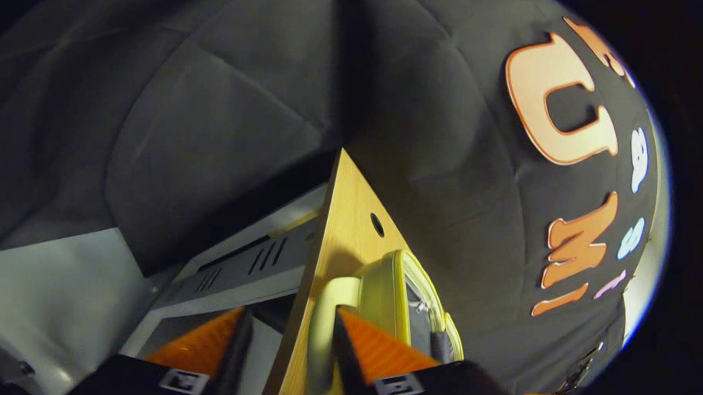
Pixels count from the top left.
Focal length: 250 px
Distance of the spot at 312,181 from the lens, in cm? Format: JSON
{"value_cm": 63.5}
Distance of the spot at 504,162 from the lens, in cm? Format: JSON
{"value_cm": 49.5}
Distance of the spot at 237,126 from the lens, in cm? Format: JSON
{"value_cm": 45.0}
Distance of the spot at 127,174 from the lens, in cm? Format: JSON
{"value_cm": 38.3}
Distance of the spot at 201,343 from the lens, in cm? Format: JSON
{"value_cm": 7.7}
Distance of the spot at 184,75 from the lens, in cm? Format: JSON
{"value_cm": 32.4}
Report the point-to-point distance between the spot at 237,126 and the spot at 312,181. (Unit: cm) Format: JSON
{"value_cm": 25.6}
